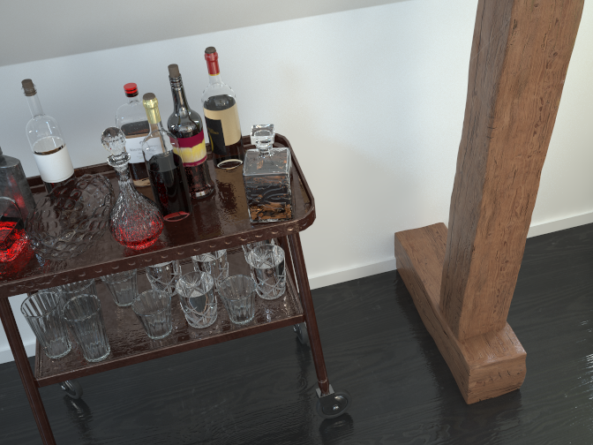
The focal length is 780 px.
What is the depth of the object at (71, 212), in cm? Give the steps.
Edges: (27, 220), (109, 220)
True size ≈ 17.9 cm
Size in pixels = 109 - 27 = 82 px
Distance from the camera = focal length × true size / size in pixels = 780 × 17.9 / 82 = 170.3 cm
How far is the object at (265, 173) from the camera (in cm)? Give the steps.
Edges: (264, 125), (270, 222)
True size ≈ 21.6 cm
Size in pixels = √((270 - 264)² + (222 - 125)²) = 97 px
Distance from the camera = focal length × true size / size in pixels = 780 × 21.6 / 97 = 173.7 cm
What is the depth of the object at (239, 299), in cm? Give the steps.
Edges: (239, 274), (239, 325)
True size ≈ 12.6 cm
Size in pixels = 325 - 274 = 51 px
Distance from the camera = focal length × true size / size in pixels = 780 × 12.6 / 51 = 192.7 cm
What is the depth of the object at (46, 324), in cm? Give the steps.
Edges: (34, 293), (68, 353)
True size ≈ 16.2 cm
Size in pixels = √((68 - 34)² + (353 - 293)²) = 69 px
Distance from the camera = focal length × true size / size in pixels = 780 × 16.2 / 69 = 183.1 cm
